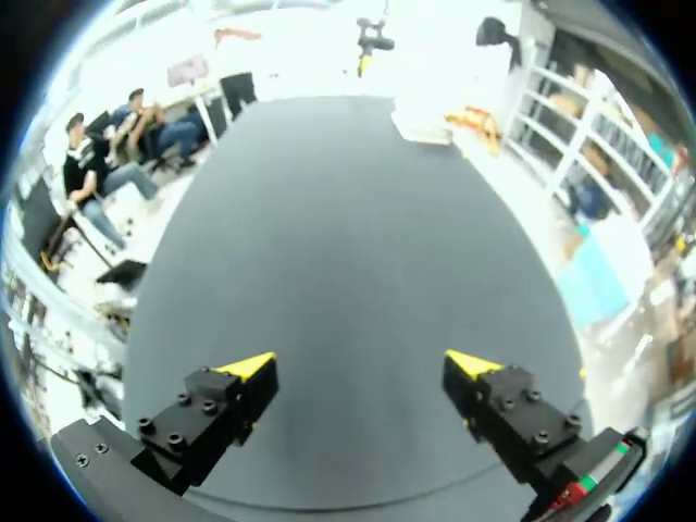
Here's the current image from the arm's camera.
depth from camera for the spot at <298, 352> 8.9 in.
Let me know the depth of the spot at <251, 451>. 6.3 in.
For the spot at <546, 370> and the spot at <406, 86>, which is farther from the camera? The spot at <406, 86>.
